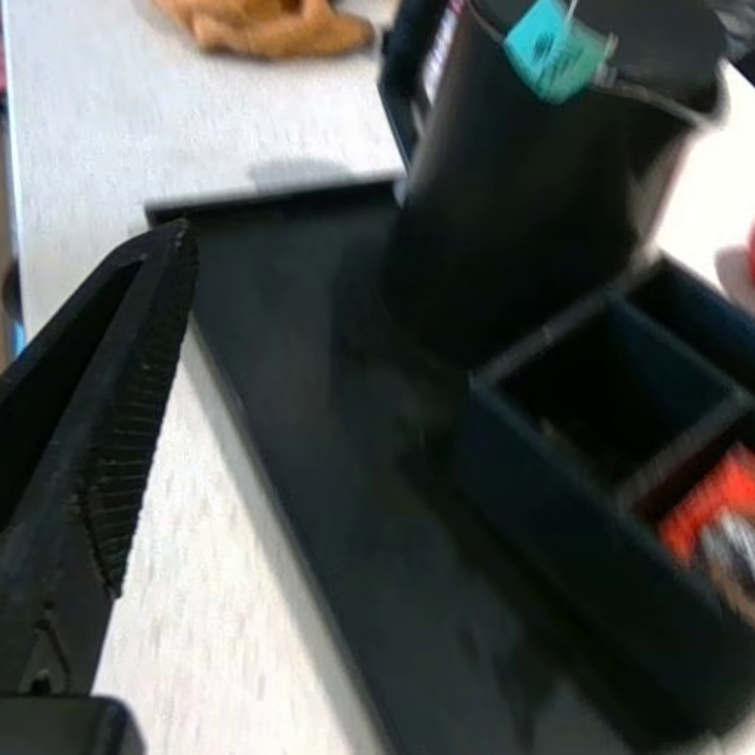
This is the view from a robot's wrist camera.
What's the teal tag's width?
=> 3.9 centimeters
